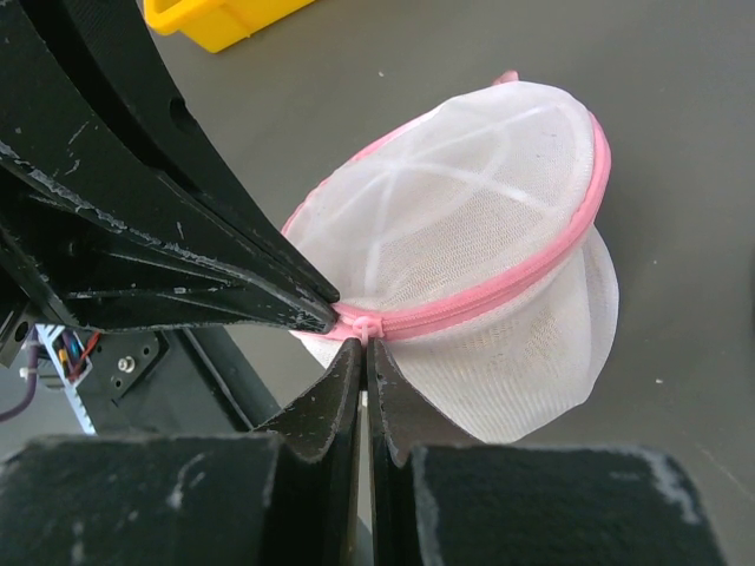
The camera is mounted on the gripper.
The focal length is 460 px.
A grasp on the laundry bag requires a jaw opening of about 11.3 cm.
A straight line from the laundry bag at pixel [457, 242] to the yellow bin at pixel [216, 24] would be 33.8 cm long.
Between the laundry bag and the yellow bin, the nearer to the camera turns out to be the laundry bag.
